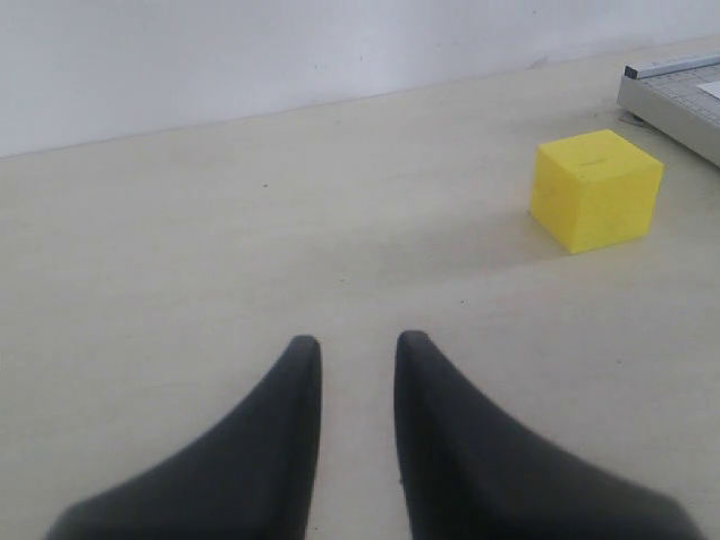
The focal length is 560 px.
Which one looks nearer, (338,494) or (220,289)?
(338,494)

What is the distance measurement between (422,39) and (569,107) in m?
0.180

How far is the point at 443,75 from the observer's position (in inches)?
26.04

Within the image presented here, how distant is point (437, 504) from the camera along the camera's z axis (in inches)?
3.20

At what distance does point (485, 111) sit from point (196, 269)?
0.356 metres

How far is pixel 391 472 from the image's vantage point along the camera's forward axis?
0.930 ft

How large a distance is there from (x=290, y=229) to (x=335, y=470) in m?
0.219

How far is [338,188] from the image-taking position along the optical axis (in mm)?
499

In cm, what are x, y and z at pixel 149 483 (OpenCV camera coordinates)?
(-2.3, 2.3, 6.2)

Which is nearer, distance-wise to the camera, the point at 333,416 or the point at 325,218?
the point at 333,416

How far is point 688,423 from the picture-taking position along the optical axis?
0.290 metres

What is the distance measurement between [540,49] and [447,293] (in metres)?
0.432

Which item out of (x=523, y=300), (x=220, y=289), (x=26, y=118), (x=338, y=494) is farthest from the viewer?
(x=26, y=118)

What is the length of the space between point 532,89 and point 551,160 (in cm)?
27.7

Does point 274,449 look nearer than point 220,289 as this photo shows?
Yes

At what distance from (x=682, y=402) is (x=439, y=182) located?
0.861ft

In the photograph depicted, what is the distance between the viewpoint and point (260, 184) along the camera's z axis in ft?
1.702

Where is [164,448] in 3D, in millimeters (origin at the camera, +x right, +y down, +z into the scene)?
(-105, 96, 306)

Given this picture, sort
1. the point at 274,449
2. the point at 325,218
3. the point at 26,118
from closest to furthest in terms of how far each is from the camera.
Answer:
the point at 274,449
the point at 325,218
the point at 26,118

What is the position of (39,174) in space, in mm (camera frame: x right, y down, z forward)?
(-329, -98, 573)

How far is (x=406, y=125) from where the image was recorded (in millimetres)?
588

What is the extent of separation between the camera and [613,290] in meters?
0.369

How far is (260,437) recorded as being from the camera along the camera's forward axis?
2.95 inches
